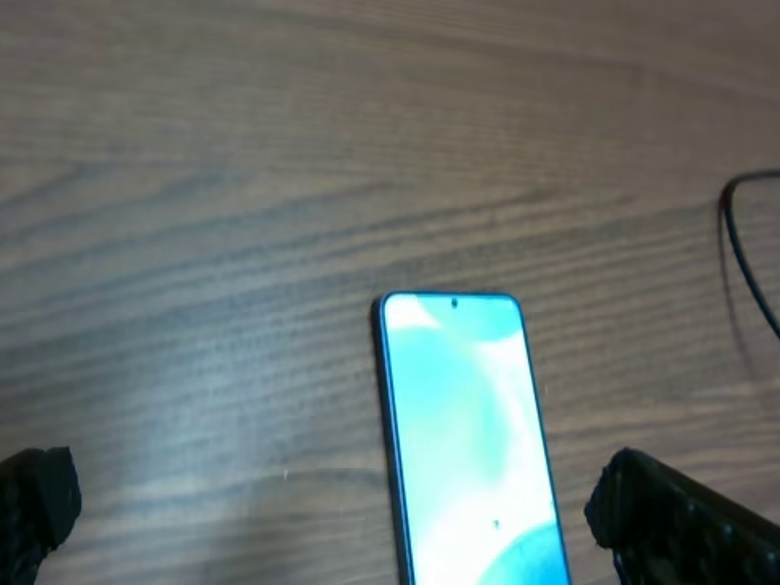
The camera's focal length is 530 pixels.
| the phone located at (470, 473) lateral displacement | 6.4 centimeters to the right |
| the phone located at (470, 473) z-depth | 21.4 centimeters |
